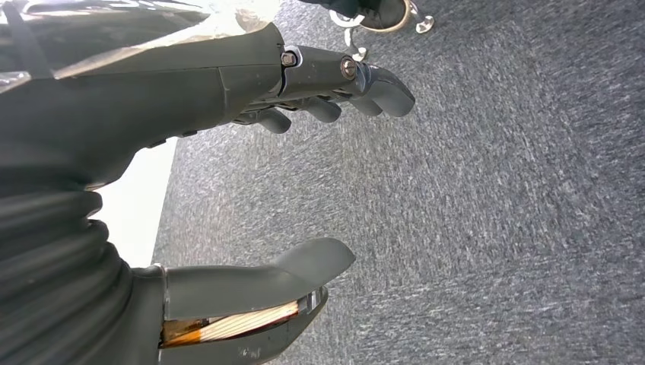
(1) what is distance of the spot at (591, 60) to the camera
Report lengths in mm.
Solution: 581 mm
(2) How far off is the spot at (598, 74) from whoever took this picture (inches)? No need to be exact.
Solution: 22 in
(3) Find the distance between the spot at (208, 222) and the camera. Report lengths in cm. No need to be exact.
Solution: 108 cm
